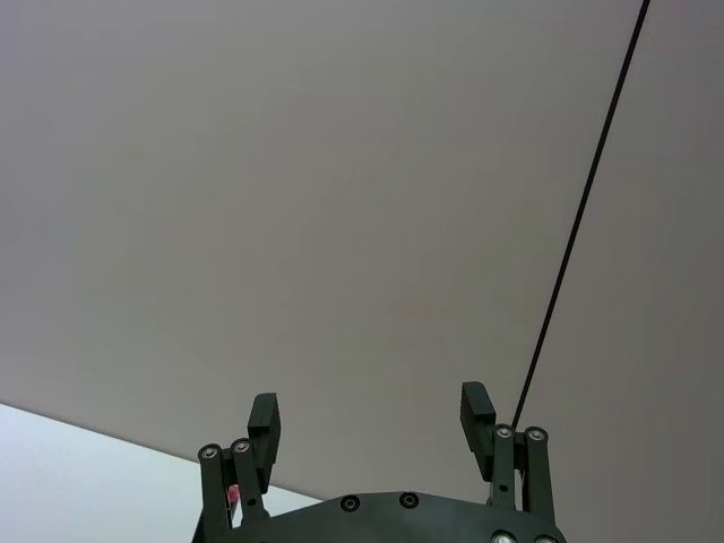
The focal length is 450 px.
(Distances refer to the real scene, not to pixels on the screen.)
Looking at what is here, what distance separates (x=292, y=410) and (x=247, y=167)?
0.209 m

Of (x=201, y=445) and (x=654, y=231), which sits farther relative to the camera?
(x=201, y=445)

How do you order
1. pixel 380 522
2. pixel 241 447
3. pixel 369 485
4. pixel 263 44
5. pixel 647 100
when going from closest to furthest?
1. pixel 380 522
2. pixel 241 447
3. pixel 647 100
4. pixel 263 44
5. pixel 369 485

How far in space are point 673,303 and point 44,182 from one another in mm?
512

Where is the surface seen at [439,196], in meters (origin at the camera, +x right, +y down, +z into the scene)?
(0.058, -0.054, 0.321)

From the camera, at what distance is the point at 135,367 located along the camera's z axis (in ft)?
1.362

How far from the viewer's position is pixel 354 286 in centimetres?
35.1

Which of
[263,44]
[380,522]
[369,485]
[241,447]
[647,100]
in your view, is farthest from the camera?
[369,485]

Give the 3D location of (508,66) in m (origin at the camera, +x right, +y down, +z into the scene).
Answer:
(0.099, -0.135, 0.291)

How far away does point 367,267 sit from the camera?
1.131 feet

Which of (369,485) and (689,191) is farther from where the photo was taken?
(369,485)

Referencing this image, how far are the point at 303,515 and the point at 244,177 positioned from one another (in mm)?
291

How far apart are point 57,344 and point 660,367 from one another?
20.49 inches

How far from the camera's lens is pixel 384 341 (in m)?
0.356

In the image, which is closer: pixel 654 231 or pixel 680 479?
pixel 654 231

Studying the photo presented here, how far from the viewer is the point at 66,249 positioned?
1.315ft

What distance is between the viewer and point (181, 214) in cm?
36.8

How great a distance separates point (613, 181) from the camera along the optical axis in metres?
0.294

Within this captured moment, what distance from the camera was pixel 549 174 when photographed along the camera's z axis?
0.302 metres

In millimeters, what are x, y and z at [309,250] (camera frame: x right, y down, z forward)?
(-39, -17, 351)

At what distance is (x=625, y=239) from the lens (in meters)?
0.301

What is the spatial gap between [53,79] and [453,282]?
364 mm

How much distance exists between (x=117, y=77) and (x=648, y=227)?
41.1 centimetres
